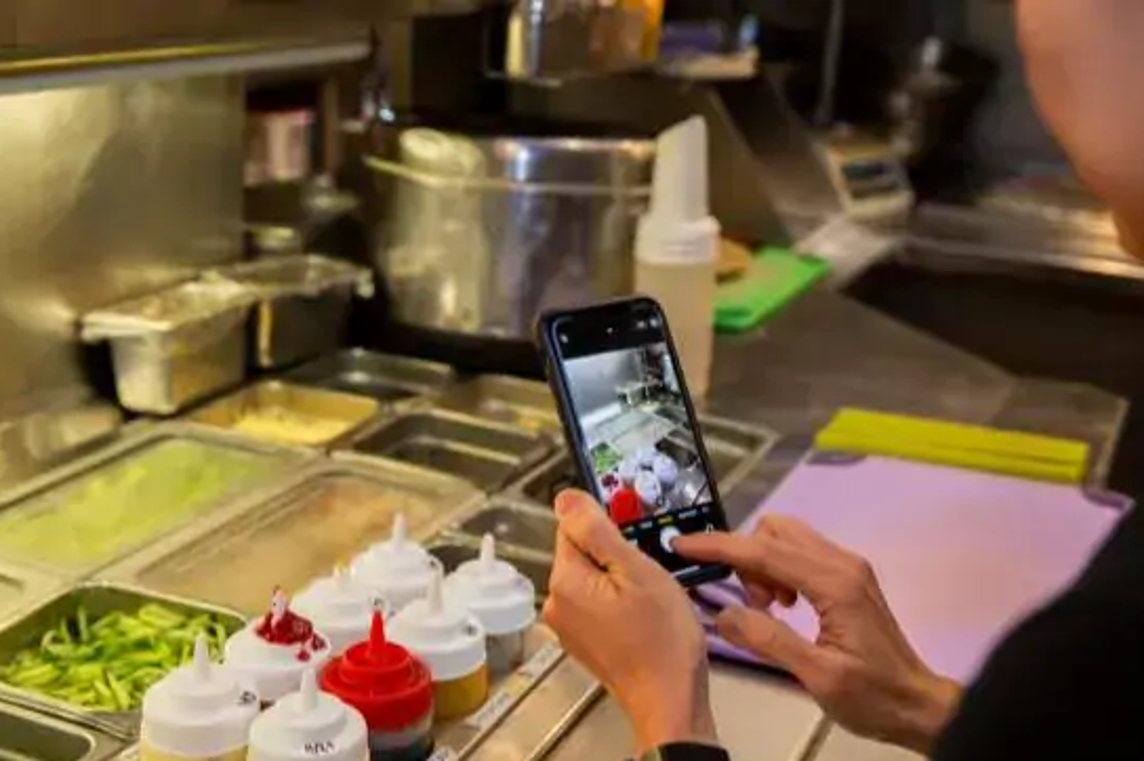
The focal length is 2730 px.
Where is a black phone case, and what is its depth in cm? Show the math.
Pixel: (573, 419)
Opposite edges: (554, 310), (726, 574)
Apparent span = √((726 − 554)² + (574 − 310)²) = 315 px
Actual span ≈ 16.9 cm
Distance from the camera = focal length × actual span ÷ apparent span = 2730 × 16.9 ÷ 315 = 146.5 cm
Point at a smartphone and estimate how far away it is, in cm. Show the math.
Pixel: (634, 427)
Opposite edges: (585, 307), (699, 583)
Apparent span = √((699 − 585)² + (583 − 307)²) = 299 px
Actual span ≈ 16.0 cm
Distance from the camera = focal length × actual span ÷ apparent span = 2730 × 16.0 ÷ 299 = 146.1 cm
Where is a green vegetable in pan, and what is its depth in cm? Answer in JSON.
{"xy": [110, 656], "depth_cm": 146.2}
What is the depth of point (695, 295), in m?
1.893
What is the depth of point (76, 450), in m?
1.710
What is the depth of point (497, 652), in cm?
145.7
